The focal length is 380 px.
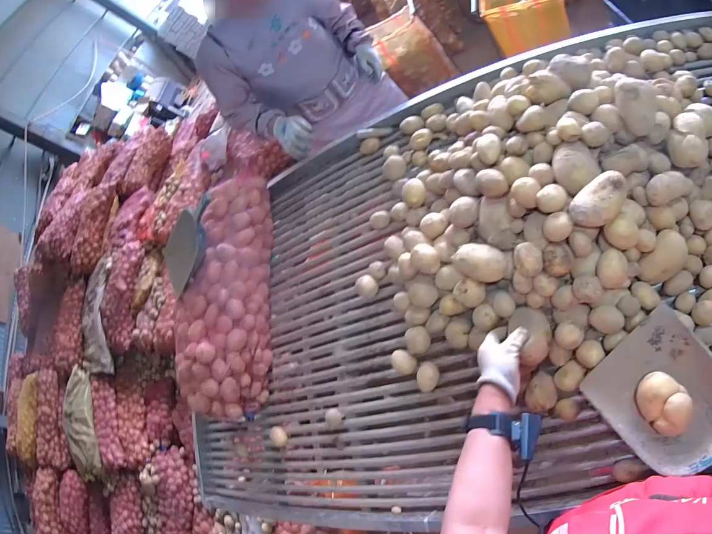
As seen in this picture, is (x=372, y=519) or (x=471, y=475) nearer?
(x=471, y=475)

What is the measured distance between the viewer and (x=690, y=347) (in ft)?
1.15

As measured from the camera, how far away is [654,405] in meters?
0.35

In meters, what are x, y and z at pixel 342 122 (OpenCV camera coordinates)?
(-0.056, -0.425, 1.076)

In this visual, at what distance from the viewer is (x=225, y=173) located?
1855 mm

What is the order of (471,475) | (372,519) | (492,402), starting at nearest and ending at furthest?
(471,475)
(492,402)
(372,519)

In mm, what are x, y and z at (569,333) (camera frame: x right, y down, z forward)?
(297, 92, 468)

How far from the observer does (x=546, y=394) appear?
0.49m

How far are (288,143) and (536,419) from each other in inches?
31.26

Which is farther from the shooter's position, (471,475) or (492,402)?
(492,402)

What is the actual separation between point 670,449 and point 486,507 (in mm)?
294

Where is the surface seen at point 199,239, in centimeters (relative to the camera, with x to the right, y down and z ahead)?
(-35.2, -6.5, 79.6)

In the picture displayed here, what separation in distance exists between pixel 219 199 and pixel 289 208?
0.19 m

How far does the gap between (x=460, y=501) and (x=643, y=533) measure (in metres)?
0.20

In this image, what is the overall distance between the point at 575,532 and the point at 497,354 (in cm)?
27.7

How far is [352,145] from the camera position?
0.95 meters

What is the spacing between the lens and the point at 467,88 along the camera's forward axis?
0.74 m

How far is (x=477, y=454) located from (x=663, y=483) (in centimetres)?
24.7

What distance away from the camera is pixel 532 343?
19.00 inches

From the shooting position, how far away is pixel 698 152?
0.37 m

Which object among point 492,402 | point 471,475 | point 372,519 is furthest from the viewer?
point 372,519

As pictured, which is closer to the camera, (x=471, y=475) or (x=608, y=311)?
(x=471, y=475)

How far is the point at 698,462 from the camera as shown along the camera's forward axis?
0.28 m
